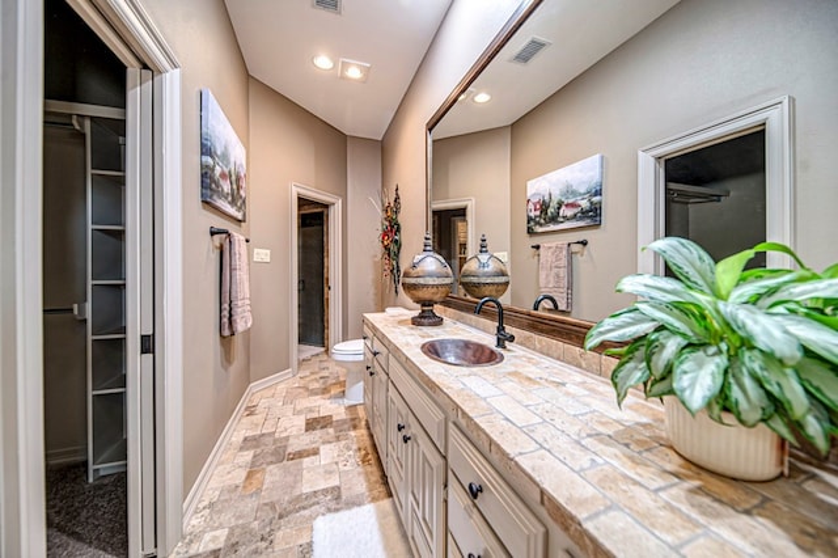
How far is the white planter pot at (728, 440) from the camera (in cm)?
49.5
